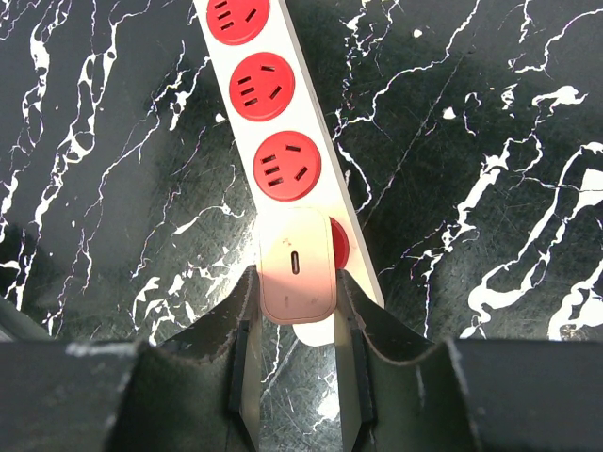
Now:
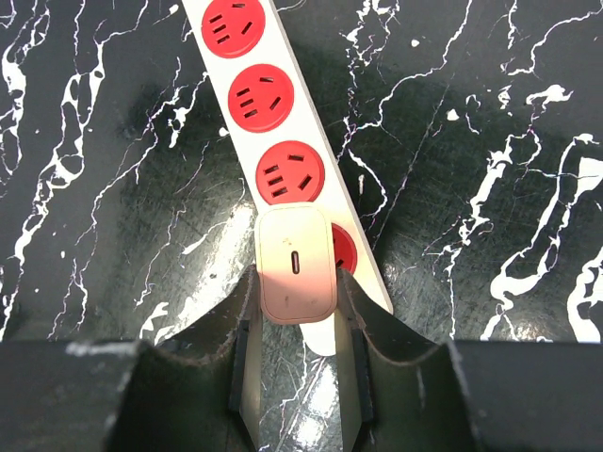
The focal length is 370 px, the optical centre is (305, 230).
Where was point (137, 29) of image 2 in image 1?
[147, 11]
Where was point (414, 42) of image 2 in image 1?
[416, 33]
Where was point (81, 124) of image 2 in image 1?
[94, 103]
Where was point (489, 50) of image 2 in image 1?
[498, 43]
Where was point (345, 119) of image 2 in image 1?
[337, 111]
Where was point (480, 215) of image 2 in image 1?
[466, 221]
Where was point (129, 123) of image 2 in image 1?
[135, 104]
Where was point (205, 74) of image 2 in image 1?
[207, 59]
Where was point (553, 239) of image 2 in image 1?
[543, 254]
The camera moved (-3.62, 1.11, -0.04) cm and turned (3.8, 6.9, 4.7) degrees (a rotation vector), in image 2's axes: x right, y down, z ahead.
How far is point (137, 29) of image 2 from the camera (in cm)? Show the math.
Match in image 1: (147, 11)
Lens distortion: small
Without the rotation = (147, 11) rotated by (-3.8, -6.9, -4.7) degrees = (81, 46)
Shift in x = 81 − 137 = -56 px
Pixels from centre = 81 − 305 = -224 px
Depth = (focal length × move right − pixels from centre × move ahead) ÷ shift = (370 × (-3.62) − (-224) × (-0.04)) ÷ (-56) = (-1339.4 − 8.96) ÷ (-56) = -1348.36 ÷ (-56) = 24.1 cm
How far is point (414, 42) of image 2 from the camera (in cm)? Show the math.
Match in image 1: (416, 33)
Lens distortion: small
Without the rotation = (416, 33) rotated by (-3.8, -6.9, -4.7) degrees = (352, 62)
Shift in x = 352 − 414 = -62 px
Pixels from centre = 352 − 305 = 47 px
Depth = (focal length × move right − pixels from centre × move ahead) ÷ shift = (370 × (-3.62) − 47 × (-0.04)) ÷ (-62) = (-1339.4 − (-1.88)) ÷ (-62) = -1337.52 ÷ (-62) = 21.6 cm
